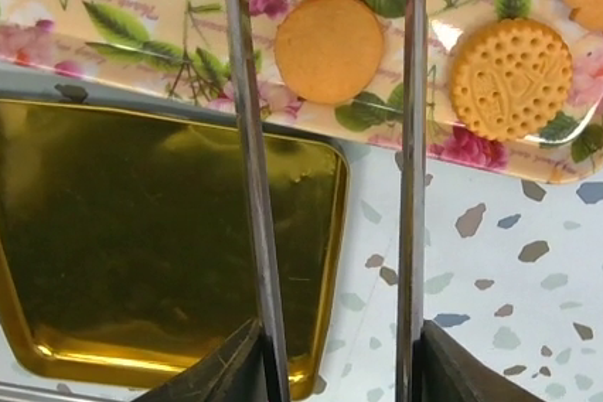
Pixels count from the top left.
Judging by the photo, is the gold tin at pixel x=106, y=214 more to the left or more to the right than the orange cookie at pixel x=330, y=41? Left
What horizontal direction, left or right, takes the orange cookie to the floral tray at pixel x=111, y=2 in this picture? Left
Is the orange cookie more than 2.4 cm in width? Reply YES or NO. YES
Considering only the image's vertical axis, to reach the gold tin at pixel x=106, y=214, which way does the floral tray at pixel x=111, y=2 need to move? Down
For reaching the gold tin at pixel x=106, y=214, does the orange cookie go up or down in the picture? Down
